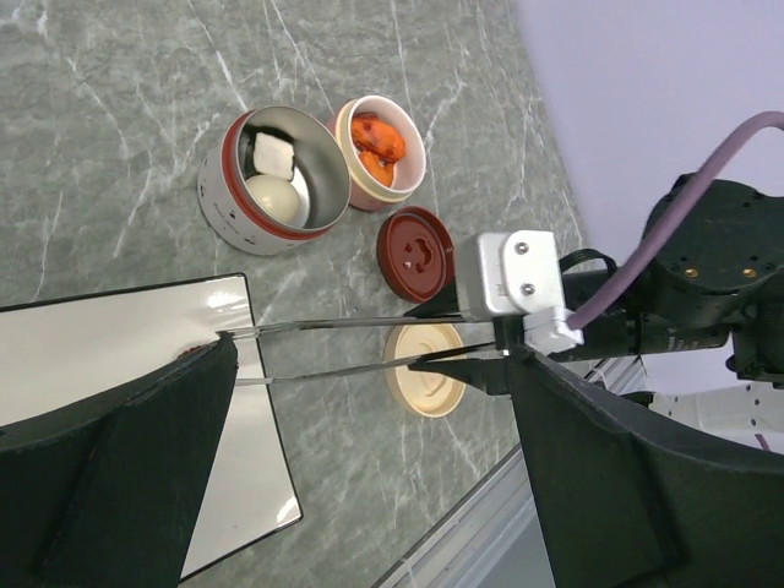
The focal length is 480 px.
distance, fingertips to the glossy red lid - 43.6 centimetres
